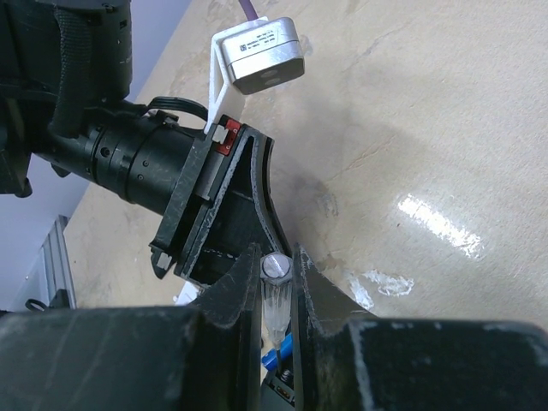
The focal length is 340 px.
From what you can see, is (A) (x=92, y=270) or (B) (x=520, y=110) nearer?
(B) (x=520, y=110)

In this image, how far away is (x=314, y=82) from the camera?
305 millimetres

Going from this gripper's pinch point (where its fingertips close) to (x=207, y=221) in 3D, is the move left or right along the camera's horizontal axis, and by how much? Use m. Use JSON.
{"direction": "left", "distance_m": 0.041}

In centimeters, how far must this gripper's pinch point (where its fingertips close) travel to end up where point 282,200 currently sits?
14.0

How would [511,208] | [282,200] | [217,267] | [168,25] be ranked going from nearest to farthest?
[511,208]
[217,267]
[282,200]
[168,25]

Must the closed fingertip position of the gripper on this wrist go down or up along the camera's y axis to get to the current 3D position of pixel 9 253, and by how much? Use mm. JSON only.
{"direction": "down", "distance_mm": 65}

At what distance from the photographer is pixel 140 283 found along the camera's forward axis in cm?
39.8

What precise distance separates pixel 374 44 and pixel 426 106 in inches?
3.27

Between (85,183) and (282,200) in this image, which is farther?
(85,183)

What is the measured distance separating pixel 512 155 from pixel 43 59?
25.0 cm

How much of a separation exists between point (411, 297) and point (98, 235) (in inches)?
19.28

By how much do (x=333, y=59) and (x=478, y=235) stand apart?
197 mm

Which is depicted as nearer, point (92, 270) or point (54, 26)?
point (54, 26)

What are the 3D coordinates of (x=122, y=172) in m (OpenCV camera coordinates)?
(-0.094, -0.023, 0.200)

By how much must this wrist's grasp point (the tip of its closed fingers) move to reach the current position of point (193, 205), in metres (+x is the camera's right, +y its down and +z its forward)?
(-0.050, -0.021, 0.049)

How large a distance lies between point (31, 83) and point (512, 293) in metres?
0.27

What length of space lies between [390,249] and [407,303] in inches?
1.35

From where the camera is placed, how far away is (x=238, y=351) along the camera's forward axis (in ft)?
0.20

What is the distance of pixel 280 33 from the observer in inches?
6.95

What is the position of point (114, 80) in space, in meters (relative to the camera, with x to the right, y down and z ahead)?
(-0.092, -0.072, 0.183)

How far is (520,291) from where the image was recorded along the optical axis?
0.539 ft

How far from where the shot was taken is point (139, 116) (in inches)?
8.27

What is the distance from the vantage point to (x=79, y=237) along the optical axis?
576 millimetres

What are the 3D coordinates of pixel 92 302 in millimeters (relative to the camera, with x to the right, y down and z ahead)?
(-262, 128, 466)

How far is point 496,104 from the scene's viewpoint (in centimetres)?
19.7

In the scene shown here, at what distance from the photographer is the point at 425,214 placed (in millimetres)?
206

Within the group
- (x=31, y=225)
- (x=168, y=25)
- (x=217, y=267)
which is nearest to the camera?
(x=217, y=267)
